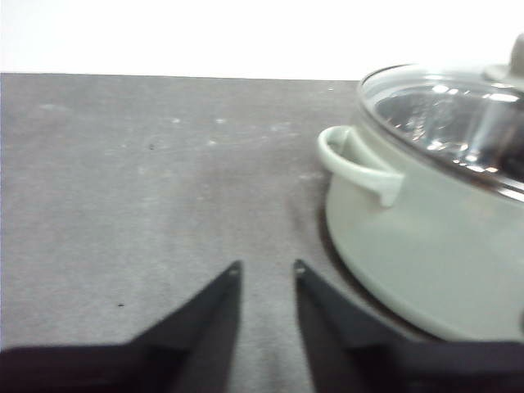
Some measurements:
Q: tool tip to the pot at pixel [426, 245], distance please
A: approximately 13.7 cm
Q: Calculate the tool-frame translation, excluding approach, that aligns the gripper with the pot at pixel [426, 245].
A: 9.7 cm to the right; 3.6 cm down
